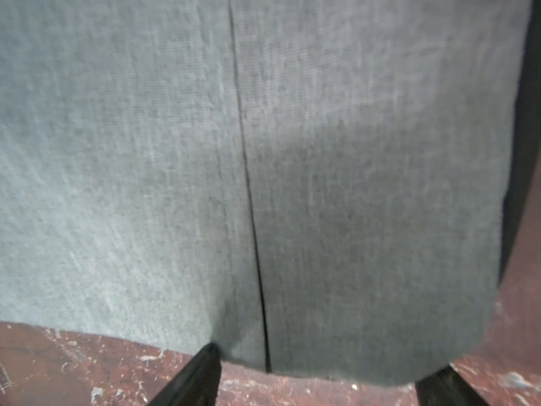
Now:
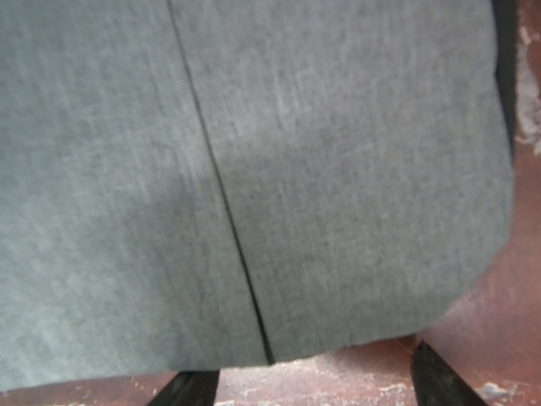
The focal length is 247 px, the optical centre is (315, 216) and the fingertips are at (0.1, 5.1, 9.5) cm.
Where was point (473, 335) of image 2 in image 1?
[509, 317]
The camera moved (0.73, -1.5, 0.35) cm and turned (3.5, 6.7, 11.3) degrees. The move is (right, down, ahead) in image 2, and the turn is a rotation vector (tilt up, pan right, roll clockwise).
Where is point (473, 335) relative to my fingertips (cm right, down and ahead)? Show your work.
Same point in image 1: (509, 317)
Lens distortion: small
Without the rotation = (509, 317) rotated by (-3.5, -6.7, -11.3) degrees = (485, 290)
Shift in y = 290 − 335 = -45 px
Pixels from centre = 290 − 216 = 74 px
Depth = (focal length × move down − pixels from centre × move ahead) / shift = (247 × (-1.5) − 74 × 0.35) / (-45) = (-370.5 − 25.9) / (-45) = -396.4 / (-45) = 8.8 cm
Right of the camera ≈ 5.7 cm
Down from the camera ≈ 4.0 cm
Offset = (right, down, depth) − fingertips = (5.7, 4.0, 8.8) − (0.1, 5.1, 9.5) = (5.6, -1.1, -0.7) cm
Between the fingers? no
